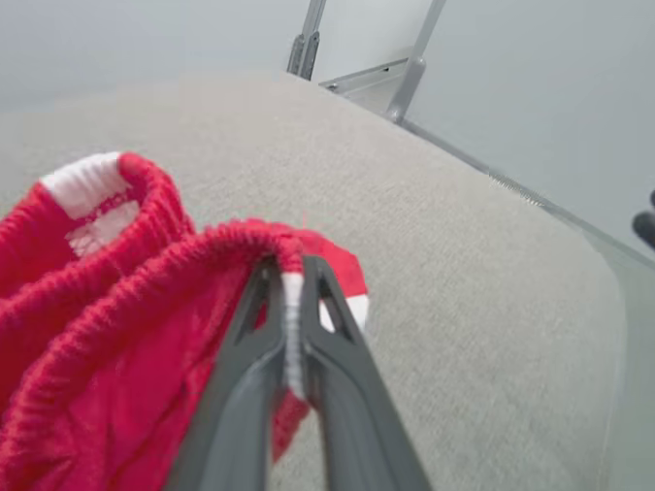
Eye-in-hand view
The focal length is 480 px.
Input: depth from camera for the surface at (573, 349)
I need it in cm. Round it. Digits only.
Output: 36
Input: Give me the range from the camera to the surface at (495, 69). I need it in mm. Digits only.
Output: 1028
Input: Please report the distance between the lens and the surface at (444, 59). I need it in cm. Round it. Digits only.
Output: 111
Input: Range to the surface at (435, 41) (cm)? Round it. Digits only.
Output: 112
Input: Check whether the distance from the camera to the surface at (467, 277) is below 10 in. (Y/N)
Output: N
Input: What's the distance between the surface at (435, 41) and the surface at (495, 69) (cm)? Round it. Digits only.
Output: 17
